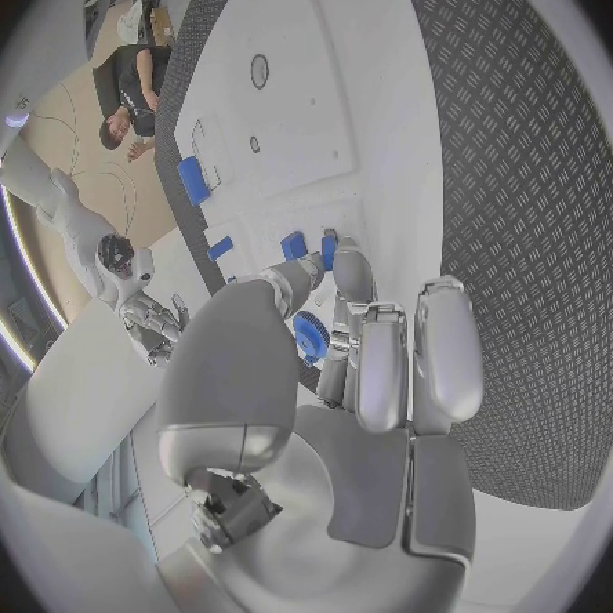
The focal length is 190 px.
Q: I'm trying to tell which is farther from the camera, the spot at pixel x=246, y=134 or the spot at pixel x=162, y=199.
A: the spot at pixel x=162, y=199
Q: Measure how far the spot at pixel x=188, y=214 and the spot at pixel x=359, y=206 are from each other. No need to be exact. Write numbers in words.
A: four hundred fifty-seven millimetres
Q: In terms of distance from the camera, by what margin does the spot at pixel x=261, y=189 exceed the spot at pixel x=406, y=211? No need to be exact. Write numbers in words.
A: sixty-three millimetres
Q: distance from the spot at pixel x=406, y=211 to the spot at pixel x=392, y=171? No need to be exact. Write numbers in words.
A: twenty-one millimetres
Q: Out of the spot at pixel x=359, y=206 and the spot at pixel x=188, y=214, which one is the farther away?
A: the spot at pixel x=188, y=214
